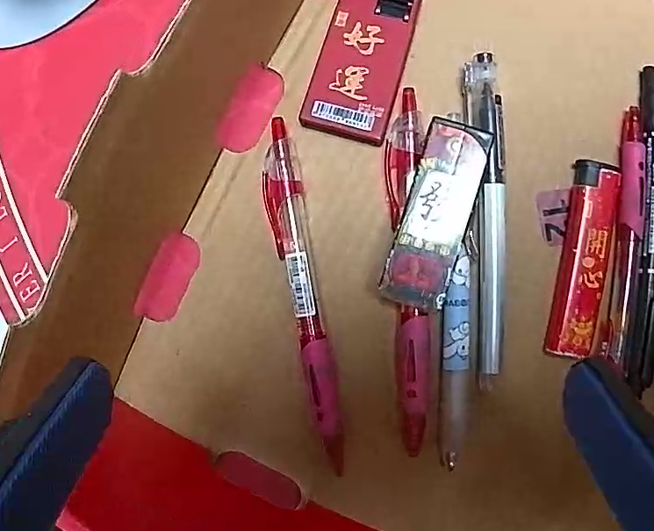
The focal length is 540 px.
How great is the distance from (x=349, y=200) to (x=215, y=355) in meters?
0.084

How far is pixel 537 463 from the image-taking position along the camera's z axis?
0.666 feet

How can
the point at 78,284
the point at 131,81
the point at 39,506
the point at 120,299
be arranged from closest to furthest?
the point at 39,506 → the point at 131,81 → the point at 78,284 → the point at 120,299

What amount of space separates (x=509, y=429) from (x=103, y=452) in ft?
0.514

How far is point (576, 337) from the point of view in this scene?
0.193 metres

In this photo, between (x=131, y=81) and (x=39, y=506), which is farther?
(x=131, y=81)

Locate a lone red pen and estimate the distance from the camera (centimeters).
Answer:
(302, 295), 20.5 centimeters

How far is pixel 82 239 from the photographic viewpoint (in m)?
0.154

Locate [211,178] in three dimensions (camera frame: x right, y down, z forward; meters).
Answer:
(-0.049, -0.036, 0.221)

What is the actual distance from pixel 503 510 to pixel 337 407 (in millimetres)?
86

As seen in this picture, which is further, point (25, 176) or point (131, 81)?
point (25, 176)

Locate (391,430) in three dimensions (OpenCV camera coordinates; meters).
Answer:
(0.025, 0.067, 0.209)

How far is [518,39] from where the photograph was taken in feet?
0.680

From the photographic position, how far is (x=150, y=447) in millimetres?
199

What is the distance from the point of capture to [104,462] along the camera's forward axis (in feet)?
0.560

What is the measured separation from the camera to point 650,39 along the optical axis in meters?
0.200

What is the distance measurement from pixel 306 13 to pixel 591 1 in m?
0.132

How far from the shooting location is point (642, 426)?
80mm

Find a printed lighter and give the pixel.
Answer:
(434, 216)
